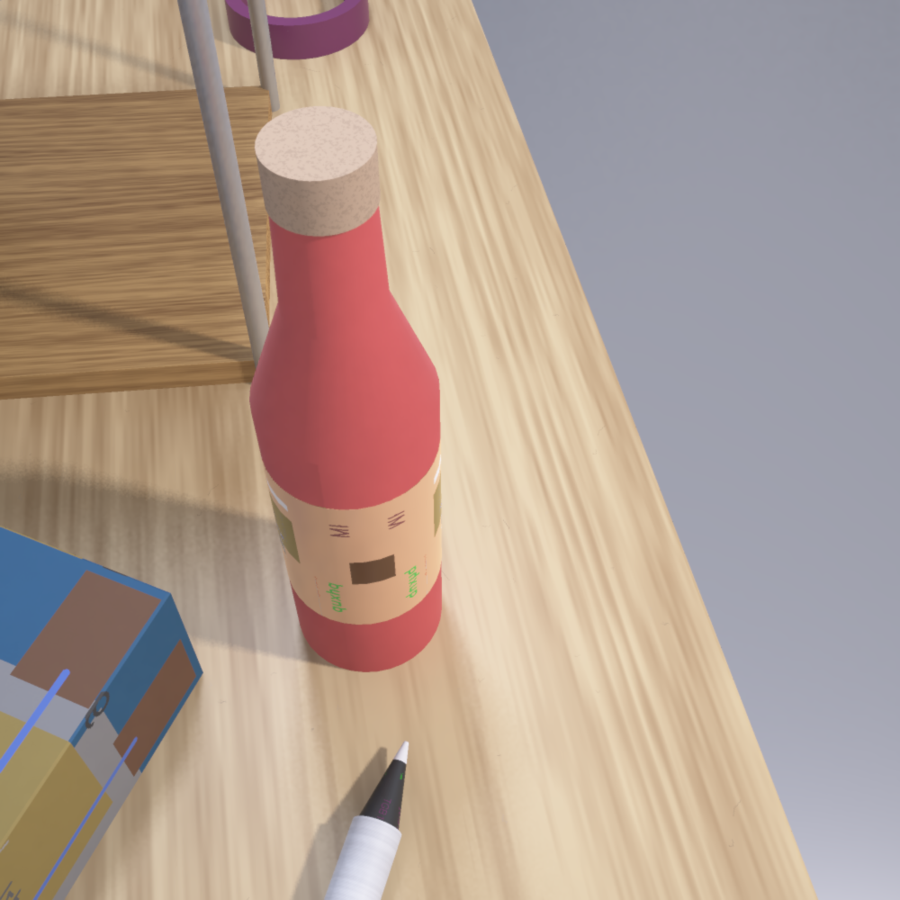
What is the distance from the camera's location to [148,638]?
1.212ft

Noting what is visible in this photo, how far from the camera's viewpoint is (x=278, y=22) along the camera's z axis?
26.52 inches

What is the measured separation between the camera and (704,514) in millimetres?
1502

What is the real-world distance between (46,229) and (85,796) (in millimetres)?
324

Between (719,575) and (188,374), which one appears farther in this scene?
(719,575)

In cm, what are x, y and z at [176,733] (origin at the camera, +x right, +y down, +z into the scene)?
(-10.5, 10.9, 41.0)

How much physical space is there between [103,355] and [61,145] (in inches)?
6.79

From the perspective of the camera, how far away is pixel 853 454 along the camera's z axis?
61.71 inches

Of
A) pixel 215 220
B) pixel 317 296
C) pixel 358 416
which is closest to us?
pixel 317 296

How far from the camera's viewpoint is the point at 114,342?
51.5 cm

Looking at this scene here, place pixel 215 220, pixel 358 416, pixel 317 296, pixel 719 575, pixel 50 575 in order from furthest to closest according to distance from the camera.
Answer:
pixel 719 575 → pixel 215 220 → pixel 50 575 → pixel 358 416 → pixel 317 296

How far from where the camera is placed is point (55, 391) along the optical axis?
0.512 m

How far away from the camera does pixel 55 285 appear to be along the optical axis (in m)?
0.539

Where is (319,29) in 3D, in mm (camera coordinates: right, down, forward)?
(-83, -268, 677)

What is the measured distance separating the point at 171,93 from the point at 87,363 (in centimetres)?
22.0

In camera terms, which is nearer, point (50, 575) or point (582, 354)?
point (50, 575)

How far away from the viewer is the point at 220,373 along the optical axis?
20.19 inches

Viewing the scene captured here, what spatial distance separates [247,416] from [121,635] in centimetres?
16.5

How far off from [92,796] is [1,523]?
15.4 cm

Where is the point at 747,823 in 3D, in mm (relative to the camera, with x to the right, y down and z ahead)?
(109, 137, 390)

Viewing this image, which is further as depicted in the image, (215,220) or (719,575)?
(719,575)

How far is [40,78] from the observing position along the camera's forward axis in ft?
2.220

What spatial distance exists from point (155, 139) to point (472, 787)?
41.5 cm
